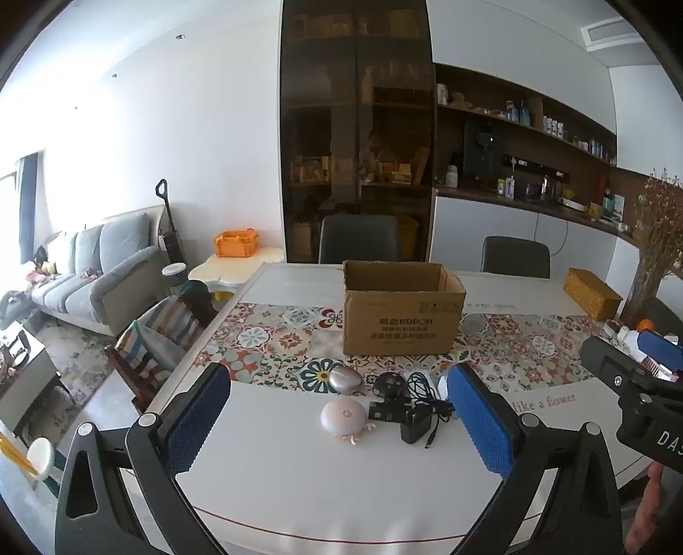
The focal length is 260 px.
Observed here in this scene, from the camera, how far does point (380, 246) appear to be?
3.992 ft

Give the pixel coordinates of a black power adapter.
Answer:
[416,422]

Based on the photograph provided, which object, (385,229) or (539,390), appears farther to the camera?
(385,229)

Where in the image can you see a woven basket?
(591, 292)

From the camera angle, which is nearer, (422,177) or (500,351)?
(500,351)

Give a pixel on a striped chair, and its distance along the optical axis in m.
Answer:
(158,341), 0.510 m

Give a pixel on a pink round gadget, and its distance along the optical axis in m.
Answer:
[343,419], 0.357 m

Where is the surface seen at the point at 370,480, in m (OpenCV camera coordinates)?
(0.044, 0.263, 0.293)

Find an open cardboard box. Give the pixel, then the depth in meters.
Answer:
(401, 314), 0.468 meters

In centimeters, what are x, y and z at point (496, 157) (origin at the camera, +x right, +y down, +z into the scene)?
(102.6, -86.4, 132.6)

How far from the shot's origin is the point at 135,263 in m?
1.520

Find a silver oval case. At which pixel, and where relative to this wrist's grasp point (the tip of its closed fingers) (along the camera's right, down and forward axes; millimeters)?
(343, 379), offset (9, 119, 307)

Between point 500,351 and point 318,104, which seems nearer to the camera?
point 500,351

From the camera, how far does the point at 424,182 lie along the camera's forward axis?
1306 millimetres

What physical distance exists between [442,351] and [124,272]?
77.90 inches

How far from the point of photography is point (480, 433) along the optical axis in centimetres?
7.4

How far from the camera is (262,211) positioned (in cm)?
180.4

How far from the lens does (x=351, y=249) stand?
1.221 meters

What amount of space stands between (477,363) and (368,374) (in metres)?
0.239

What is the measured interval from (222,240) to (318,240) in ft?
2.313

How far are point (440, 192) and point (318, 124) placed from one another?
0.740 m

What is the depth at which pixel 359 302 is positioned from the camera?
46.0 cm

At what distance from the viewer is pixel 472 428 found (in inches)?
3.17
